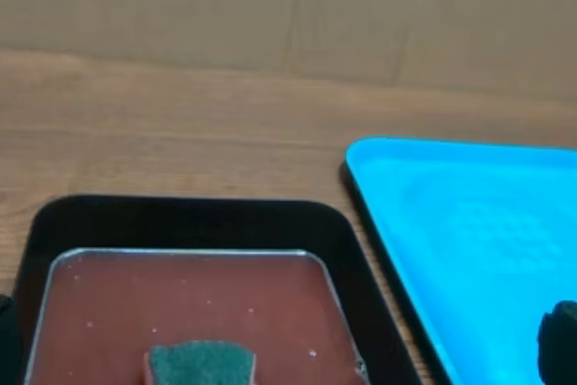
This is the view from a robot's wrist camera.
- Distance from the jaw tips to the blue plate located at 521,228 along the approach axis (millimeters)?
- It's 294 mm.
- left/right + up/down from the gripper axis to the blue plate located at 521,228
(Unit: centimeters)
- The sideways and vertical offset from the gripper's axis to the blue plate located at 521,228 is 20 cm to the right and 19 cm down.
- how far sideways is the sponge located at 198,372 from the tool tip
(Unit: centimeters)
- Roughly 4 cm to the left for the sponge located at 198,372.
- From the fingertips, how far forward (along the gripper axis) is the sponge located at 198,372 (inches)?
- Around 4 in forward.
